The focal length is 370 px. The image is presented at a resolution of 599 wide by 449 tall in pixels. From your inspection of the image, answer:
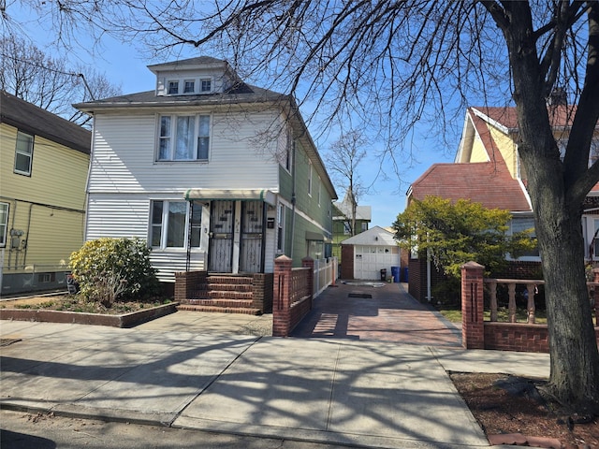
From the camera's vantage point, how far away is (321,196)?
875 inches

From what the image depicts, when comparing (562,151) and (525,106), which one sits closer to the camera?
(525,106)

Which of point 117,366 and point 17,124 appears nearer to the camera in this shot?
point 117,366

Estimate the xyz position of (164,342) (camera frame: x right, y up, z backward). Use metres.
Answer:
(-2.40, -2.10, -6.57)

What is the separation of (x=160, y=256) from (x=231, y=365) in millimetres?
7088

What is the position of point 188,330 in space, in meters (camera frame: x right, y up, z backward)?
(-2.26, -2.16, -7.54)

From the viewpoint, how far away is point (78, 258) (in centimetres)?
996

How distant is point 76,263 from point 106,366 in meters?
5.65

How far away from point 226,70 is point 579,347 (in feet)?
21.6

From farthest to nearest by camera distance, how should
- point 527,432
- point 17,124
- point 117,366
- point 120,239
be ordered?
point 17,124 > point 120,239 > point 117,366 > point 527,432

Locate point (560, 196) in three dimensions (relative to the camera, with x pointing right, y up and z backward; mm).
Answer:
(3090, 327, -4391)

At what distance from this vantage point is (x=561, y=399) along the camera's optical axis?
419cm

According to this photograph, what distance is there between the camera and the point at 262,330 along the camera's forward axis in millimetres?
7715

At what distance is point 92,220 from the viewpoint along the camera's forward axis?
12039 mm

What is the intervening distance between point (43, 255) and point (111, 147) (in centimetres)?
635

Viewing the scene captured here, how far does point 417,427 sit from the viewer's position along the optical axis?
383 cm

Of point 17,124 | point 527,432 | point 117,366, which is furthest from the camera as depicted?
point 17,124

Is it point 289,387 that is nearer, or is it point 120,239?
point 289,387

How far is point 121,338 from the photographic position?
681 cm

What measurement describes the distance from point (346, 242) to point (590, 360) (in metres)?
22.8

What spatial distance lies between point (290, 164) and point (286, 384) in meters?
9.42

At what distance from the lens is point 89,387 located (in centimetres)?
463

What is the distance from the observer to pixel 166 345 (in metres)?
6.39
